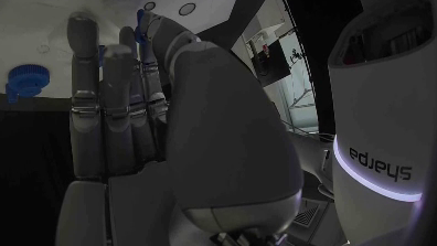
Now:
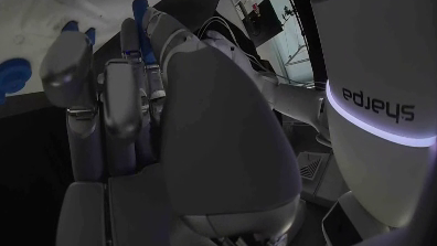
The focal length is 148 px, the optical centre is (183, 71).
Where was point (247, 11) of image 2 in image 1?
[257, 50]
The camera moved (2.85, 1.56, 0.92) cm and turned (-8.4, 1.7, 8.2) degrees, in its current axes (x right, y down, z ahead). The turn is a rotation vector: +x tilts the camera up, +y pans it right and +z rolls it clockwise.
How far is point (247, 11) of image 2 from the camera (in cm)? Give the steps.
In image 1: (257, 50)
Lens distortion: too large to triangulate
Depth by eye ~ 163.0 cm
